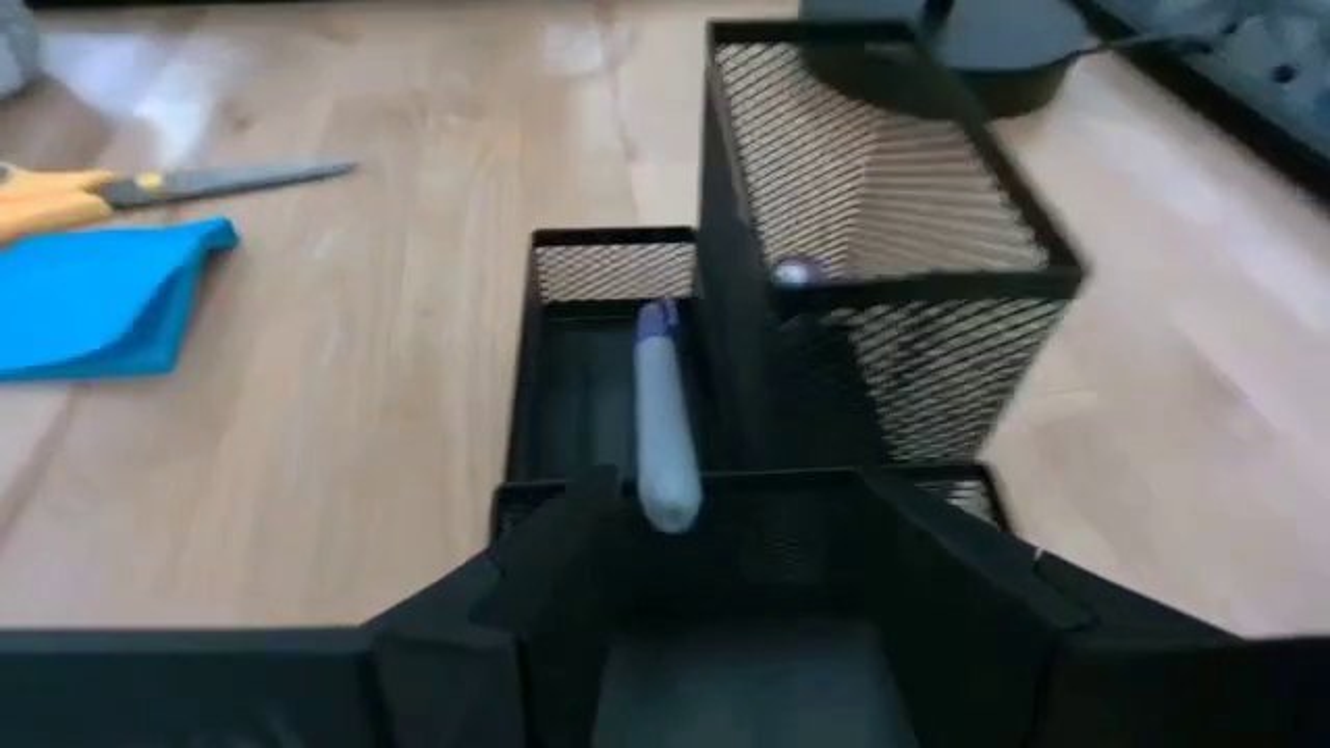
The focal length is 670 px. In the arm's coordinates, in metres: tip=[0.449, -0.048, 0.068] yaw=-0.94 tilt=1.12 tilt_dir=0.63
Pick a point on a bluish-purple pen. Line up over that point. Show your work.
Bluish-purple pen: at (661, 418)
Where the gripper would land: (711, 656)
Offset right in the picture ≈ -0.012 m
Offset up in the picture ≈ 0.025 m
Picture right, in the arm's axes = (cos(yaw), sin(yaw)) = (cos(-0.94), sin(-0.94)) = (0.590, -0.808)
Picture up, in the arm's axes = (-sin(yaw), cos(yaw)) = (0.808, 0.590)
Move = offset right × picture right + offset up × picture up = -0.012 × (0.590, -0.808) + 0.025 × (0.808, 0.590) = (0.013, 0.024) m
Goal = tip + move = (0.449, -0.048) + (0.013, 0.024) = (0.462, -0.024) m
Distance to move = √(0.013² + 0.024²) = 0.027 m
Lined up before the move (within 0.02 m)? 0.027 ≥ 0.02, so no
